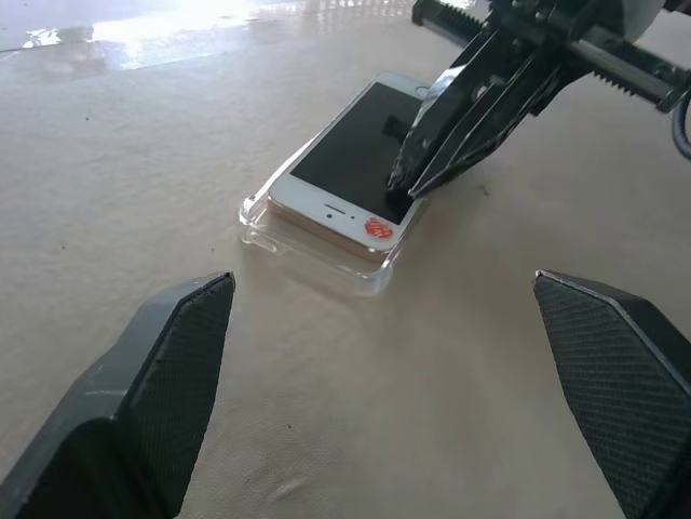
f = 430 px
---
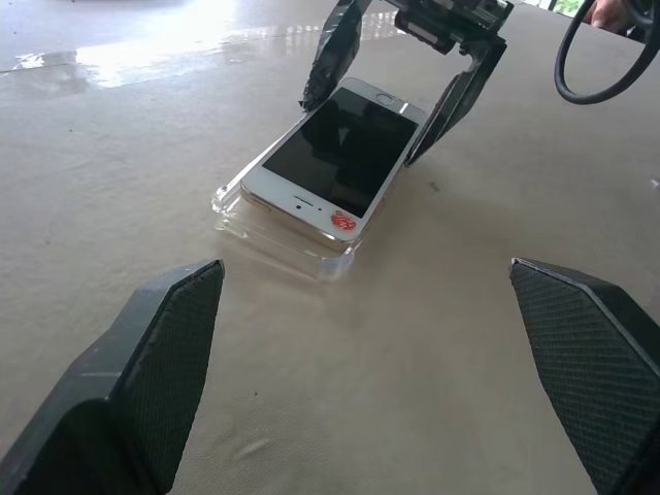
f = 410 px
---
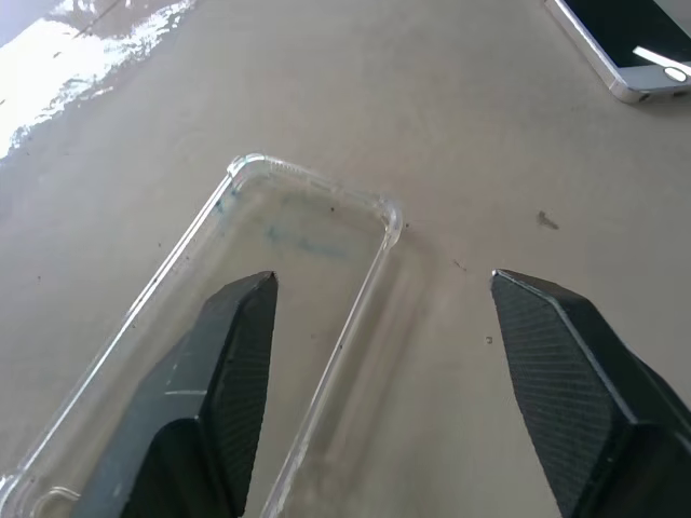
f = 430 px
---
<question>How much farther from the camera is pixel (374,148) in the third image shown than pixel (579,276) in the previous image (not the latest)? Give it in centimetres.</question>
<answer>8.8</answer>
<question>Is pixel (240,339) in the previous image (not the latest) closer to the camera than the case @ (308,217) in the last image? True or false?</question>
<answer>True</answer>
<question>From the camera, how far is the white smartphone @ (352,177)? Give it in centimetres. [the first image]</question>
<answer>16.9</answer>
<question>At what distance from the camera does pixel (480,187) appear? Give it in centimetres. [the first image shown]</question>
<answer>19.7</answer>
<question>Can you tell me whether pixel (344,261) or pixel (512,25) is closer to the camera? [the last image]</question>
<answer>pixel (344,261)</answer>
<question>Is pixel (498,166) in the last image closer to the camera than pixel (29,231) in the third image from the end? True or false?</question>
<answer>False</answer>
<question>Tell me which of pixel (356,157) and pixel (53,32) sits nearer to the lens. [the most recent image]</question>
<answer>pixel (356,157)</answer>
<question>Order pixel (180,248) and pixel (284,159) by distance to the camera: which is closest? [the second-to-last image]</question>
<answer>pixel (180,248)</answer>
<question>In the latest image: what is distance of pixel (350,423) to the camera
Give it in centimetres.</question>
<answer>11.6</answer>
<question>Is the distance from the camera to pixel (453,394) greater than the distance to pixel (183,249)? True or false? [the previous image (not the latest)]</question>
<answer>False</answer>
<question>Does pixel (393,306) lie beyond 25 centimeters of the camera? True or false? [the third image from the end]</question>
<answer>False</answer>
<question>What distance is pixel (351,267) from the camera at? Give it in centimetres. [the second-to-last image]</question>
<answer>16.2</answer>
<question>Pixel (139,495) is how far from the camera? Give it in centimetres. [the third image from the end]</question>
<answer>6.0</answer>
